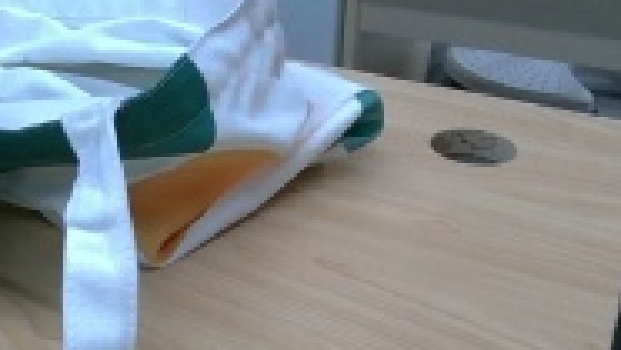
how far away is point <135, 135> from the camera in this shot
Depth: 0.280 meters.
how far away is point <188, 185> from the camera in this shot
Depth: 0.333 meters.
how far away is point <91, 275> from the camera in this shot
Depth: 0.223 meters.
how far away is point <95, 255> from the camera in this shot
Depth: 0.227 meters.
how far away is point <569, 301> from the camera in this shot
Depth: 0.320 meters.
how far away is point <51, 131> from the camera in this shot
Depth: 0.267 meters.
